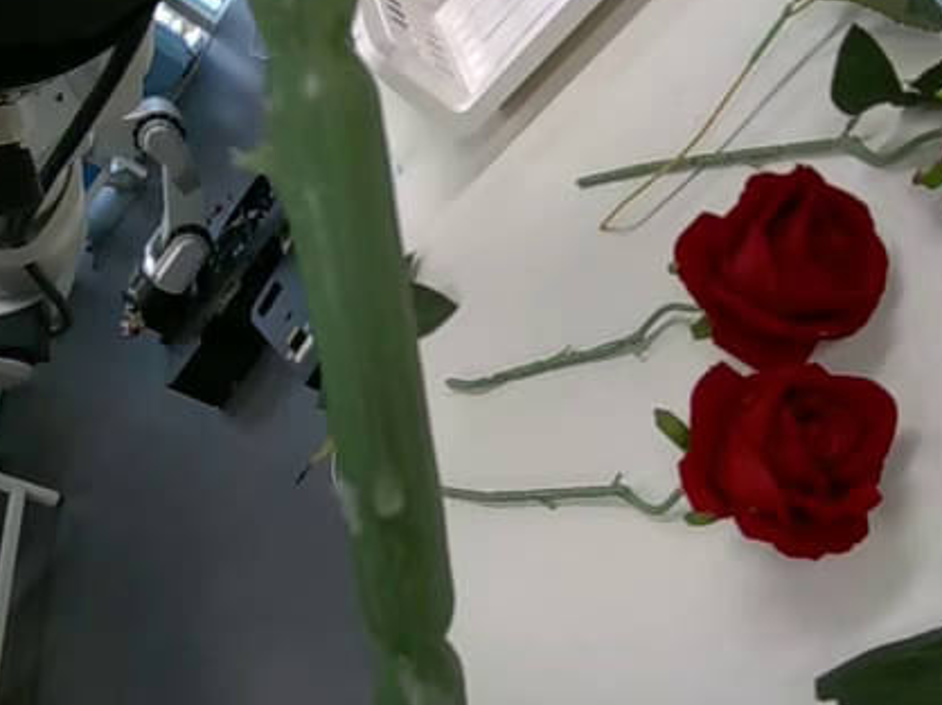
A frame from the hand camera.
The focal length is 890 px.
1. Which would the camera see as farther away: the red bloom at pixel (801,462) or the rose stem at pixel (643,336)?
the rose stem
2. To pick up the red bloom at pixel (801,462), how wide is it across? Use cm. Roughly is fine.
8 cm
3. Report the point-to-point distance between the rose stem at pixel (643,336) and the red bloom at pixel (801,462). Use cm. Roughly is fine.
17 cm
